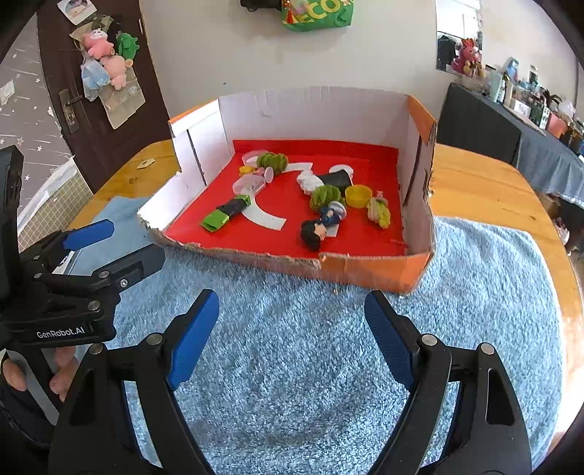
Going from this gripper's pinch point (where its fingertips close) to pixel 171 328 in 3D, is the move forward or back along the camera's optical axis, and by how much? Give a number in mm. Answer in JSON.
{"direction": "back", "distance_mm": 54}

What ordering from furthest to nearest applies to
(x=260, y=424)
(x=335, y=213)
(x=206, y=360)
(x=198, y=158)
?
(x=198, y=158), (x=335, y=213), (x=206, y=360), (x=260, y=424)

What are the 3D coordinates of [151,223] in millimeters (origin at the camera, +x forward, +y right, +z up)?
(224, -159, 11)

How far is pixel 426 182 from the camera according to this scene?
0.535 ft

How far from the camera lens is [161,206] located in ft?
0.783

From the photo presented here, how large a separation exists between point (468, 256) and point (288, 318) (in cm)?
18.7

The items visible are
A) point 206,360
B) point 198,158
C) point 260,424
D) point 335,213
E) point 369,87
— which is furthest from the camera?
point 369,87

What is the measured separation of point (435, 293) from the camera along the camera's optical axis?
0.518 feet

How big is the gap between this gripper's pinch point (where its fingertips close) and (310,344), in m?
0.051

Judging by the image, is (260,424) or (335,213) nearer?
(260,424)

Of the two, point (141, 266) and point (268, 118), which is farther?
point (268, 118)

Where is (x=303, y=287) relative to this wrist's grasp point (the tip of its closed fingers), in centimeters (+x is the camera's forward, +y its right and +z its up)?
(5.5, 1.0, -0.8)

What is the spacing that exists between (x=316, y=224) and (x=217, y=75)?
1391 millimetres

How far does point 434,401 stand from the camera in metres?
0.040

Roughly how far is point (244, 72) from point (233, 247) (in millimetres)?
1287

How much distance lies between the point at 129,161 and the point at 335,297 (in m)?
0.629

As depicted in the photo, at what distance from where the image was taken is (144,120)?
1138 mm

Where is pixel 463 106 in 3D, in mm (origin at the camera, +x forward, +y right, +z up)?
(694, 813, 597)

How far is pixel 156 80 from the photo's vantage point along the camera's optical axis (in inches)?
43.63

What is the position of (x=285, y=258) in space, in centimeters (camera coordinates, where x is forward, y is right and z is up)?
(13.8, -0.3, -1.5)

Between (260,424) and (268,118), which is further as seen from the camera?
(268,118)

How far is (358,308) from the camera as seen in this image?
0.531 ft

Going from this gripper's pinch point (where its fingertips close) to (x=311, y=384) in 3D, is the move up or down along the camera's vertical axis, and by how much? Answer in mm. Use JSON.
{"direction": "down", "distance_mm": 67}

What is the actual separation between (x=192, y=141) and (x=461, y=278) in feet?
1.142

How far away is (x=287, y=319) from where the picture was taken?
16.6 centimetres

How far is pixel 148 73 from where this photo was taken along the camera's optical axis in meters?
1.015

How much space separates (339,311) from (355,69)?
1228 millimetres
